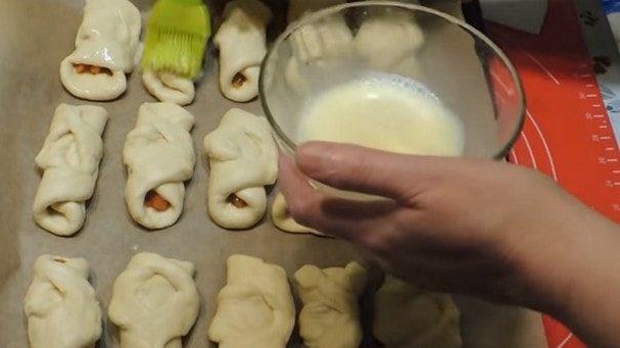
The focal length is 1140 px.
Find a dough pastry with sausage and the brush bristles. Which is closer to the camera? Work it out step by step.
Dough pastry with sausage: pixel (250, 329), depth ≈ 69.7 cm
Brush bristles: pixel (174, 51), depth ≈ 80.7 cm
Compare the depths: 69.7 < 80.7
Closer to the camera: dough pastry with sausage
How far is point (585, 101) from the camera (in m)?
0.830
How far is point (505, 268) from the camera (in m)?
0.541
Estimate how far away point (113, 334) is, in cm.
71.3
